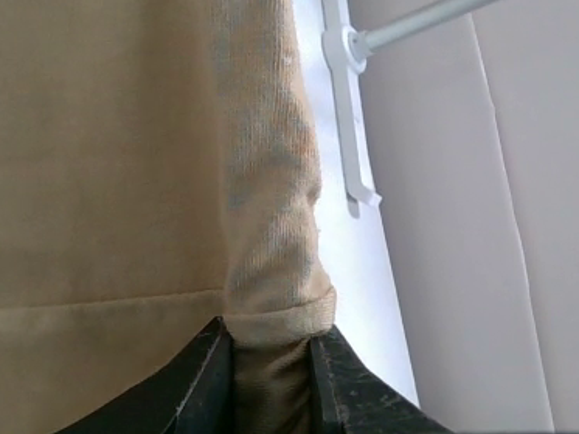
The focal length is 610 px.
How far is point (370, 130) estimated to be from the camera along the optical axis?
80.6 centimetres

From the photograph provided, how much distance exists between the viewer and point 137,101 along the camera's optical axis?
179 mm

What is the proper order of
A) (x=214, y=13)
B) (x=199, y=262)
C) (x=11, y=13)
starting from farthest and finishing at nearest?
(x=11, y=13) > (x=199, y=262) > (x=214, y=13)

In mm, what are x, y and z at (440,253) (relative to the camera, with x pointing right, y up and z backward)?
(189, -47, -760)

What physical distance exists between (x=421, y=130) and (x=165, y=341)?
659 mm

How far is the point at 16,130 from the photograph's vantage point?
18.9cm

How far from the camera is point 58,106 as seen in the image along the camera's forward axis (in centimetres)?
18.7

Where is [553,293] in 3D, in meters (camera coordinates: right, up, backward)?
(0.308, -0.090, -0.699)

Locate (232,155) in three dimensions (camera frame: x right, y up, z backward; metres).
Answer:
(-0.012, 0.013, -0.134)

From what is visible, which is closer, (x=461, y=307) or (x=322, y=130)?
(x=322, y=130)

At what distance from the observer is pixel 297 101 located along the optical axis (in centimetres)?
13.5

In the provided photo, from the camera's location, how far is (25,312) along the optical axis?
17.6 cm

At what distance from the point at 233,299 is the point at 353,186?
21.01 inches

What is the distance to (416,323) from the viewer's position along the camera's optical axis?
772 mm

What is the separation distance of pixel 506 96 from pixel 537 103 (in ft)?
0.119

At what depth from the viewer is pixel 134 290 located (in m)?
0.169

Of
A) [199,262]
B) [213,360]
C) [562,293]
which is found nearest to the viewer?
[213,360]

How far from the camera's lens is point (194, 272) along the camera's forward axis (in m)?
0.163

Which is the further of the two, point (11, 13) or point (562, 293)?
point (562, 293)

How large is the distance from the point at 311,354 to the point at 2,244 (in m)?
0.115

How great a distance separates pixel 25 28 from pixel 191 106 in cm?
6.4

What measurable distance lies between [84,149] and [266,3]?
3.04 inches

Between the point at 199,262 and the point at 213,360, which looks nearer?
the point at 213,360
